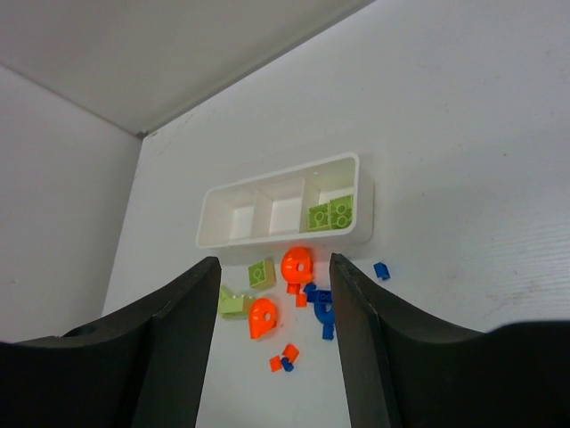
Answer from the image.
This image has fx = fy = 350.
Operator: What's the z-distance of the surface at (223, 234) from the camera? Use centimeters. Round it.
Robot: approximately 57 cm
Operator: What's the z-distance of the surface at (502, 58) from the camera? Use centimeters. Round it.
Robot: approximately 39 cm
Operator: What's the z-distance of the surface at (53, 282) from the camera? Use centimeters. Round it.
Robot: approximately 80 cm
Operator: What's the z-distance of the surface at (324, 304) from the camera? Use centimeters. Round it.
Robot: approximately 43 cm
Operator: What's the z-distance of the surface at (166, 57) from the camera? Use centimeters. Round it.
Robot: approximately 73 cm
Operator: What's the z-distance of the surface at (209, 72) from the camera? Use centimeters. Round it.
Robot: approximately 76 cm
